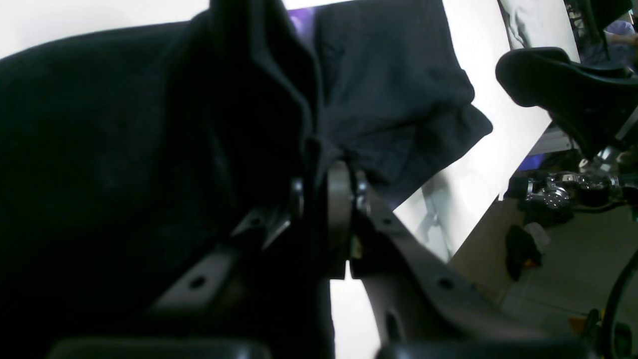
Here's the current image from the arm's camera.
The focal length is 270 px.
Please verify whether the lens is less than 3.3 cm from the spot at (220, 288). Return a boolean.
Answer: false
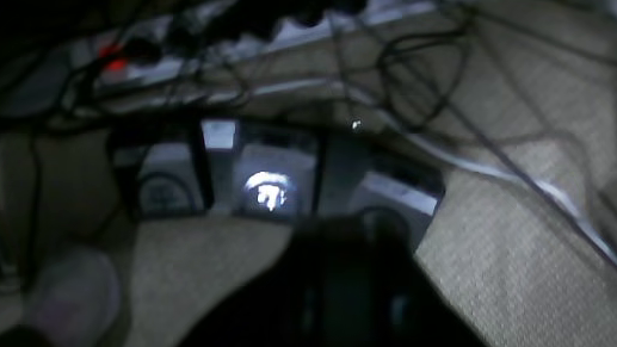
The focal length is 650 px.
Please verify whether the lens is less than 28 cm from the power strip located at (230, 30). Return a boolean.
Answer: false
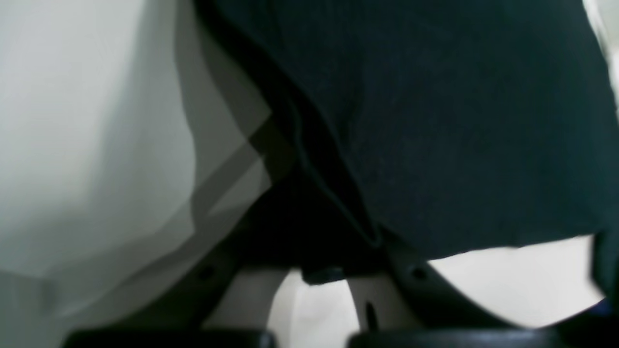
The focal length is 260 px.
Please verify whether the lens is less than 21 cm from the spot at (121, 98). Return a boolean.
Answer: true
